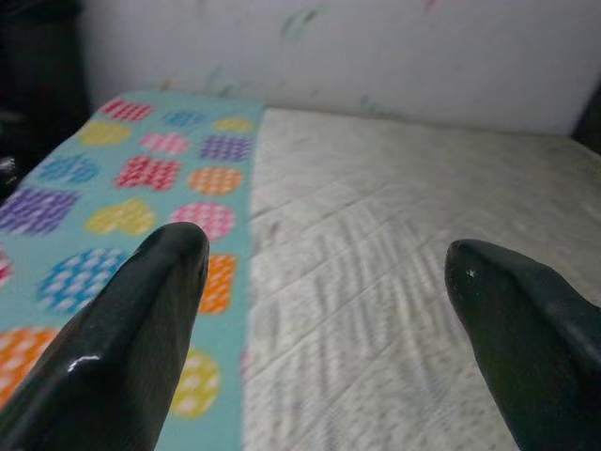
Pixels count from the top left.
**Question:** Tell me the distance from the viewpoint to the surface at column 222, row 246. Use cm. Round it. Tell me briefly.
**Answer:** It's roughly 71 centimeters from the lens.

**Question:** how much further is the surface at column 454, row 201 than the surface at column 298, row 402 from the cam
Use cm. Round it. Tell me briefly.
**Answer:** Roughly 48 centimeters farther from the camera.

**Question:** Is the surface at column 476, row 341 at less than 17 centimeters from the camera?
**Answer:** yes

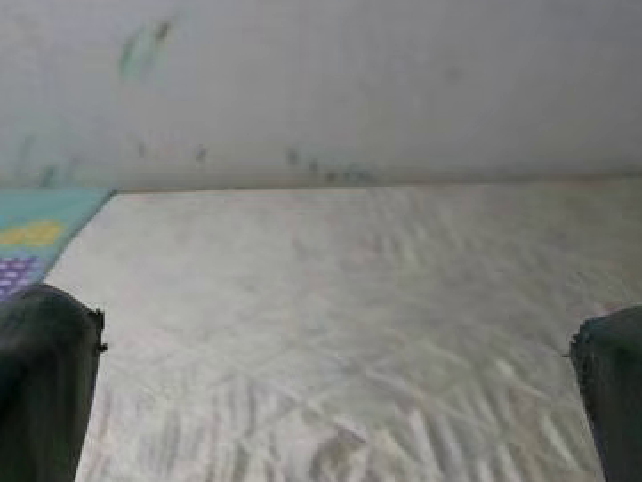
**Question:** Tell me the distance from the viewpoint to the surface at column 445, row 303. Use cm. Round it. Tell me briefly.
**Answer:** It's roughly 99 centimeters from the lens.

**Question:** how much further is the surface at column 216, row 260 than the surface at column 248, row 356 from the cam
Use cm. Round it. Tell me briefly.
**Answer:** Roughly 26 centimeters farther from the camera.

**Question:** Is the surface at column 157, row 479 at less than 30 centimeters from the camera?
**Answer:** no

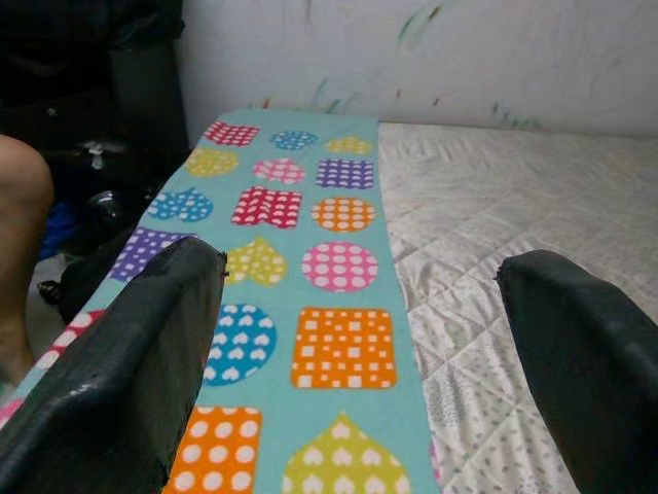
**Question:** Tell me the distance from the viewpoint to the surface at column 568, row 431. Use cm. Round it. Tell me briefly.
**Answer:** It's roughly 8 centimeters from the lens.

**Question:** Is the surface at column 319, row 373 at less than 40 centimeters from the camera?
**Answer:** no

